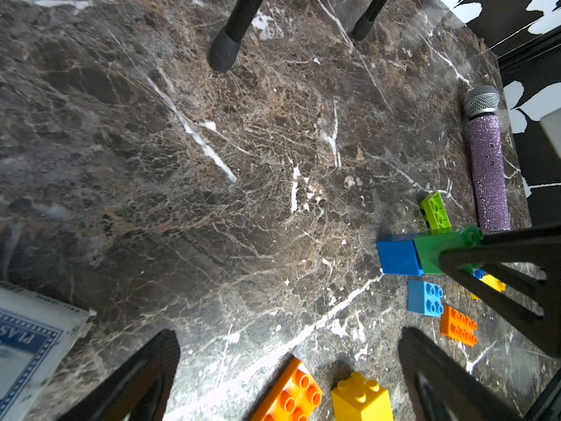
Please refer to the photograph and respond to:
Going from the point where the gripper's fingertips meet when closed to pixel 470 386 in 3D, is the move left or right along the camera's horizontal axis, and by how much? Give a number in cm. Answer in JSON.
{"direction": "right", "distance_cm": 4.9}

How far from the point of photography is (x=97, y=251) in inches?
5.13

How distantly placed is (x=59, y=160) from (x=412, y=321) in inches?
13.02

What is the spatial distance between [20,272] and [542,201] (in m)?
0.923

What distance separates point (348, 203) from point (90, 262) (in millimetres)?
204

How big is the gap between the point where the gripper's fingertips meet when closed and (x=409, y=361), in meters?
0.047

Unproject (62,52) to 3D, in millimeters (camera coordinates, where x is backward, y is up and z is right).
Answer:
(-133, 84, -123)

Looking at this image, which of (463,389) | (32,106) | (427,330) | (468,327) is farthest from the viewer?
(468,327)

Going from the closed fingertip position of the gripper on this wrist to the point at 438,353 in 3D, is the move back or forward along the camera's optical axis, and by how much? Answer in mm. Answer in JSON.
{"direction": "back", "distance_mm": 21}

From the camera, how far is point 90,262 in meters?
0.128

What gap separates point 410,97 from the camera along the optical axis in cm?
33.3

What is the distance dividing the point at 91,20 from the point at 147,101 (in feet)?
0.173

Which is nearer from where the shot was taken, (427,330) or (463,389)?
(463,389)

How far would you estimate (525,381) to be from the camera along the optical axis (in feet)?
1.301

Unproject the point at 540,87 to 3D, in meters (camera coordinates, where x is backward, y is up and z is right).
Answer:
(-0.593, 0.301, 0.679)

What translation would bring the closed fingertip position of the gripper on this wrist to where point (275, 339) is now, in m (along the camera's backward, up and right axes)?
(-0.080, -0.041, -0.006)

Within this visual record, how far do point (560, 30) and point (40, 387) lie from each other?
101.6 centimetres

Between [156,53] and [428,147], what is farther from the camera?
[428,147]

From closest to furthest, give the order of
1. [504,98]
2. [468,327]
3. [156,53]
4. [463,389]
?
[463,389]
[156,53]
[468,327]
[504,98]

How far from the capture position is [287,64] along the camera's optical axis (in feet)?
0.721

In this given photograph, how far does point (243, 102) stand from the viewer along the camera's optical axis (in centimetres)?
19.0

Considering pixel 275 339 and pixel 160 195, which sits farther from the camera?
pixel 275 339

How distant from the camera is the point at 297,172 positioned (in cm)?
20.8

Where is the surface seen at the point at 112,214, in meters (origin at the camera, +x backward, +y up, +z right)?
(-0.136, -0.002, -0.095)

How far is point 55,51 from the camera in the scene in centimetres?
13.2

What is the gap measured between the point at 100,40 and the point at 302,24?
18.3 cm

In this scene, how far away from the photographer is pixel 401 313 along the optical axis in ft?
0.839
